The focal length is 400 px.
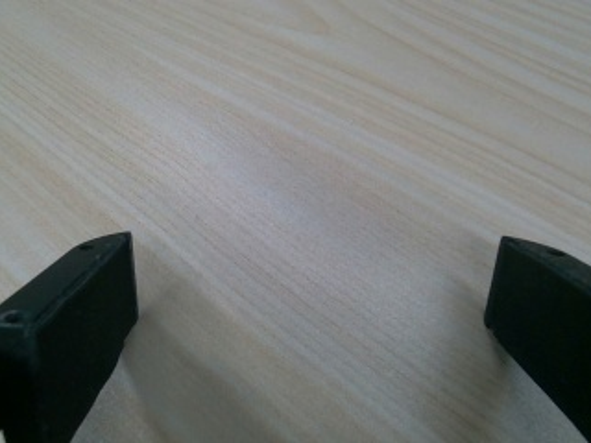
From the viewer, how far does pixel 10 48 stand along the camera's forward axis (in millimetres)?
141

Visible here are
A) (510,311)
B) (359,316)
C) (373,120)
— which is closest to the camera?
(510,311)

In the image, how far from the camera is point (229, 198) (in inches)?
4.67

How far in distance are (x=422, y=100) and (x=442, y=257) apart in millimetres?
58

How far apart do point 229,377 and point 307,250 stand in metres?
0.039

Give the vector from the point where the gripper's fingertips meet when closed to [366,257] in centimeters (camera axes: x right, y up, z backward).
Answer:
(1.8, -0.4, 0.0)

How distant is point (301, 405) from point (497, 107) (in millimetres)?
116

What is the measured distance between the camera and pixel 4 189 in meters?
0.115

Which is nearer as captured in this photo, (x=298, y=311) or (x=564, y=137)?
(x=298, y=311)

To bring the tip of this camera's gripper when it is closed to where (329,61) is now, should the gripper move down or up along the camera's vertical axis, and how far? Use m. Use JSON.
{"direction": "up", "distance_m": 0.064}

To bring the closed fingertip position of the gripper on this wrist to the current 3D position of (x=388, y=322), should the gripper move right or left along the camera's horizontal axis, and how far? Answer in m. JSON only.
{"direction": "right", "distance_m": 0.022}

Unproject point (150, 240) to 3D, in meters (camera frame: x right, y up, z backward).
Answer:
(-0.041, -0.005, -0.111)

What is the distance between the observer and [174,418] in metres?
0.092

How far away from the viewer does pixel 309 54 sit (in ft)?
0.484

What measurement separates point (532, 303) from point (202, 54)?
0.421 ft

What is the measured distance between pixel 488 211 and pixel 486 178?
12 mm

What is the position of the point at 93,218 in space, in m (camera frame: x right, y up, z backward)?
(-0.058, 0.001, -0.112)

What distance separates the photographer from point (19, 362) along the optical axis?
0.167 ft

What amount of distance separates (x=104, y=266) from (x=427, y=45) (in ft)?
0.458

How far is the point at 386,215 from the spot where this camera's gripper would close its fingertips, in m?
0.027

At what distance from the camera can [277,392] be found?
9.6 centimetres

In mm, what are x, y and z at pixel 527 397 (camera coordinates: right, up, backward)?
(55, -42, -99)

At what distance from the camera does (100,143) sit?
4.89 inches

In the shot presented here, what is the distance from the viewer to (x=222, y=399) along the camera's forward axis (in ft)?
0.309

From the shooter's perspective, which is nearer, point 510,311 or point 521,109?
point 510,311

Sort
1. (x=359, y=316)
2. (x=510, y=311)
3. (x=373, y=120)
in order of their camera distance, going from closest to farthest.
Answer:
(x=510, y=311)
(x=359, y=316)
(x=373, y=120)

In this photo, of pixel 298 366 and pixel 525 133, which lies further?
pixel 525 133
